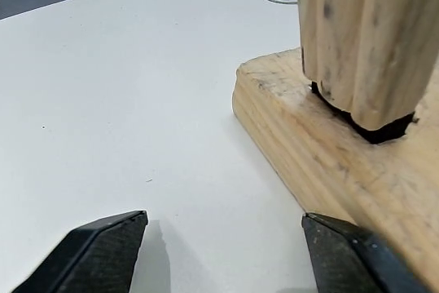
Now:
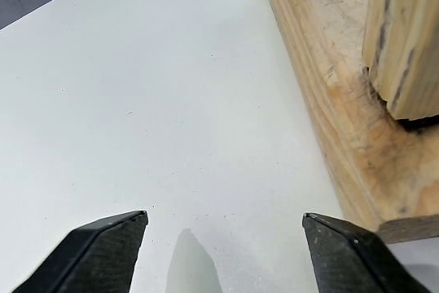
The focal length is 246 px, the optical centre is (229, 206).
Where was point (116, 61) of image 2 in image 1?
[117, 95]
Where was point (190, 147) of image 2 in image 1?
[235, 248]
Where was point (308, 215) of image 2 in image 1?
on the gripper
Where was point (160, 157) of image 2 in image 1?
[188, 260]
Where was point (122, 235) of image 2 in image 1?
on the gripper
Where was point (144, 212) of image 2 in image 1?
on the gripper
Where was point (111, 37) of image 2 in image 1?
[110, 61]
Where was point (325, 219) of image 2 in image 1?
on the gripper
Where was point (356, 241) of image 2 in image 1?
on the gripper
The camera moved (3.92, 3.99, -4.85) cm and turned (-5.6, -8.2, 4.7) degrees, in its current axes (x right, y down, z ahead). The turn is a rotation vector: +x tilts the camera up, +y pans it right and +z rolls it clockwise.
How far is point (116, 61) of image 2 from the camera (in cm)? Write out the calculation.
Same point in image 1: (117, 95)
Lens distortion: small
Without the rotation = (117, 95) rotated by (5.6, 8.2, -4.7) degrees = (144, 80)
Disparity in x = 144 - 116 = 28 px
Pixels from centre = 144 - 229 = -85 px
Depth = (focal length × move right - pixels from centre × move ahead) / disparity = (246 × 3.92 - (-85) × (-4.85)) / 28 = (964.32 - 412.25) / 28 = 552.07 / 28 = 19.7 cm
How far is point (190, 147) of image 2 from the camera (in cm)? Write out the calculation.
Same point in image 1: (235, 248)
Lens distortion: small
Without the rotation = (235, 248) rotated by (5.6, 8.2, -4.7) degrees = (273, 222)
Disparity in x = 273 - 190 = 83 px
Pixels from centre = 273 - 229 = 44 px
Depth = (focal length × move right - pixels from centre × move ahead) / disparity = (246 × 3.92 - 44 × (-4.85)) / 83 = (964.32 - (-213.4)) / 83 = 1177.72 / 83 = 14.2 cm
